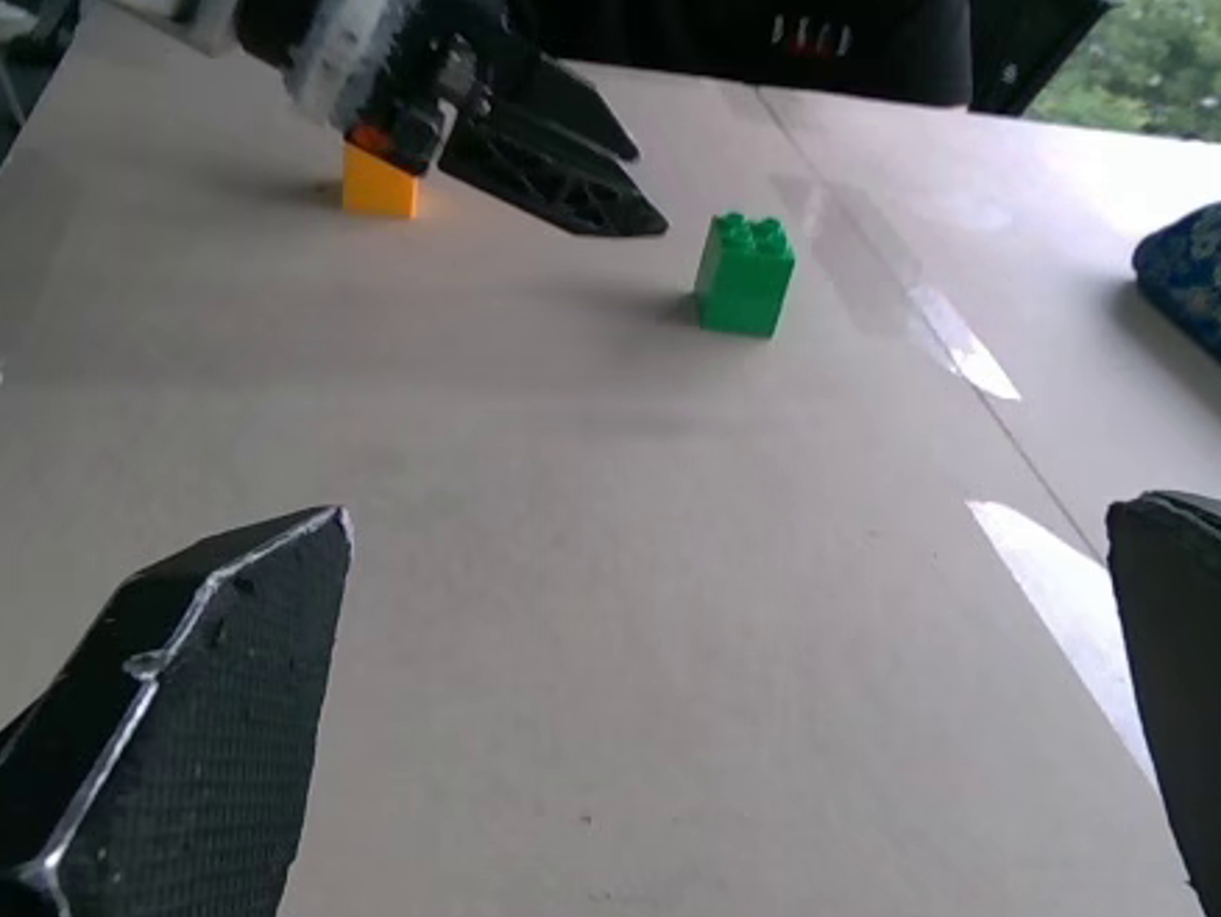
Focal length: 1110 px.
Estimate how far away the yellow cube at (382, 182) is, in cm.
46.2
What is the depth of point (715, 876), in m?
0.253
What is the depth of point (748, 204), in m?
0.558
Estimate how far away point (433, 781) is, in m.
0.259
